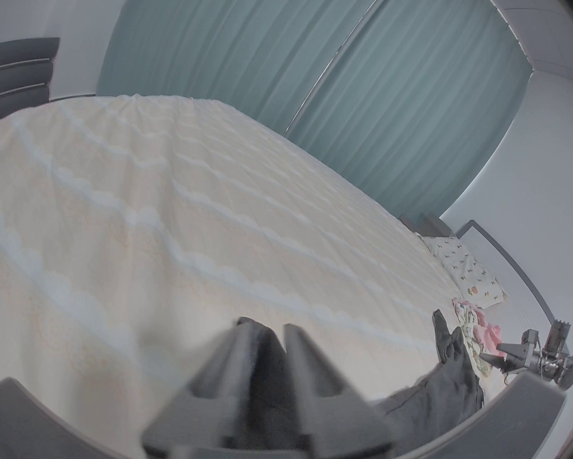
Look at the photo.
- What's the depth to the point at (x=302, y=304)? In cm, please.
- 15.3cm
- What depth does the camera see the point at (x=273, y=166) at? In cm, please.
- 40.4cm
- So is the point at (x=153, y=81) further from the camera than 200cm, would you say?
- no
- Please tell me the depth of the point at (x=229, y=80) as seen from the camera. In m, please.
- 0.991m
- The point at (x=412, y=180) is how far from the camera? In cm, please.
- 138.9cm
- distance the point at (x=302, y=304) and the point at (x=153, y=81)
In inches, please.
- 68.5in
